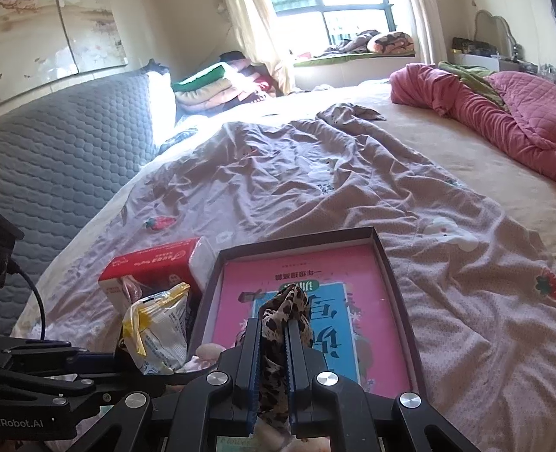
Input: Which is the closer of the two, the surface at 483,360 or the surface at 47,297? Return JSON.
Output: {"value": "surface at 483,360"}
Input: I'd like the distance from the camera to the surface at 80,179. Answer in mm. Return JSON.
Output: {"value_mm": 816}
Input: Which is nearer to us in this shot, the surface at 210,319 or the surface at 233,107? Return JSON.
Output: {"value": "surface at 210,319"}
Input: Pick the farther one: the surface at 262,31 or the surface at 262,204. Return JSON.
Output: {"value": "surface at 262,31"}
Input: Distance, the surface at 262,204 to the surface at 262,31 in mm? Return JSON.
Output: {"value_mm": 2434}
